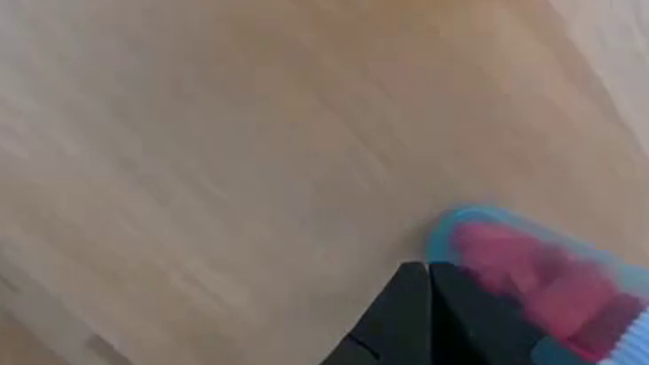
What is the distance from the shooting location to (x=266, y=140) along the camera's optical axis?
0.113 m

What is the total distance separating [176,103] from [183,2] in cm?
1.8

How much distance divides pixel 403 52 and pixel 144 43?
4.9 cm

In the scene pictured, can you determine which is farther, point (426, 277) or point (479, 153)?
point (479, 153)

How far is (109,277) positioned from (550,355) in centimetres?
8.2

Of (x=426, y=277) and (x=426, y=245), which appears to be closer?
(x=426, y=277)

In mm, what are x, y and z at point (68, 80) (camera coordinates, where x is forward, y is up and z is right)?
(106, 18, -45)

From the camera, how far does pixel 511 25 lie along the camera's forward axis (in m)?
0.116

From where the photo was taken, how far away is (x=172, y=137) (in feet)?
0.362

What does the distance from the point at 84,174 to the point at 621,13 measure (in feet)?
0.375

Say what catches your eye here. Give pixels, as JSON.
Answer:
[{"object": "red-pill bottle", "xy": [600, 309]}]

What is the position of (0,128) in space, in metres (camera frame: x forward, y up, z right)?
(0.105, 0.009, -0.056)

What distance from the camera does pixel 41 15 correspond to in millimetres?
103

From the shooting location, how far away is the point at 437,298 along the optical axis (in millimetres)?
88

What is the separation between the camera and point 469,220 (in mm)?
118

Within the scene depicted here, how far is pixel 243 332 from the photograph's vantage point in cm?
11.9

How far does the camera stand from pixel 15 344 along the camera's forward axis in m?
0.157
